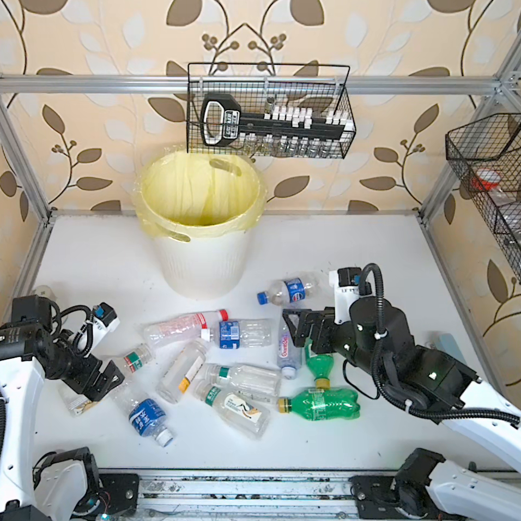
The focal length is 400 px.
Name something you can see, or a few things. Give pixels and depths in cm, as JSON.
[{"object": "clear bottle green neck band", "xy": [258, 384], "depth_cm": 87.7}, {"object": "clear bottle blue cap", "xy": [298, 289], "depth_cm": 99.2}, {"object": "red cap item in basket", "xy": [487, 179], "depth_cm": 81.7}, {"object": "black white tool in basket", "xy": [224, 123], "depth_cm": 85.4}, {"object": "white ribbed trash bin", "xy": [212, 266], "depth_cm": 92.4}]
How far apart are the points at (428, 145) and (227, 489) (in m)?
0.971
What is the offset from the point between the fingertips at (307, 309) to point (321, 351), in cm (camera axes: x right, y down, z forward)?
0.1, 5.6, -9.5
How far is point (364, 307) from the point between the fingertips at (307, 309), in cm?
19.2
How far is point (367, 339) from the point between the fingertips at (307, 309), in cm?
21.3
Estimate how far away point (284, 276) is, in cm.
107.3
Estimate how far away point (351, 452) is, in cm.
80.4
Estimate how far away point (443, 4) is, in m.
0.815
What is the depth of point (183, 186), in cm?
101.9
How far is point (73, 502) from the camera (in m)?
0.597
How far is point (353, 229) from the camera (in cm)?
121.3
